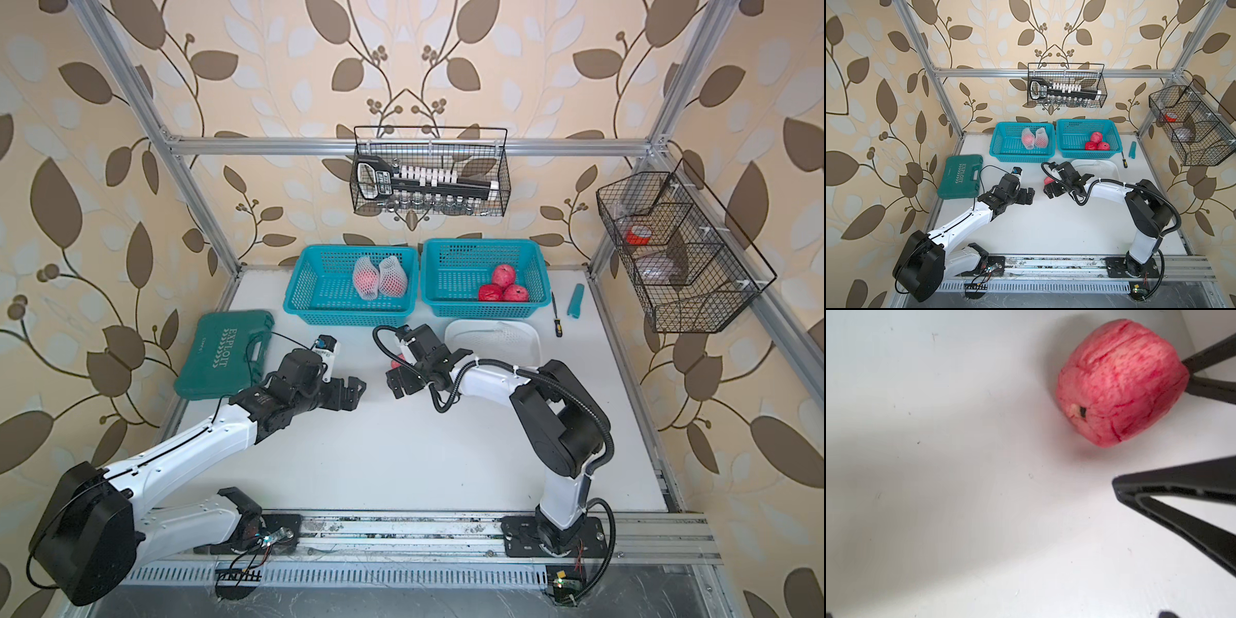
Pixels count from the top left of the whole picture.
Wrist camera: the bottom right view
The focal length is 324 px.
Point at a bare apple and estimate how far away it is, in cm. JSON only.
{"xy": [1121, 382], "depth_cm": 18.1}
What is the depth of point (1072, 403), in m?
0.20
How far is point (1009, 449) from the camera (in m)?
0.21
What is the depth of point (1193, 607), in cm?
22.0
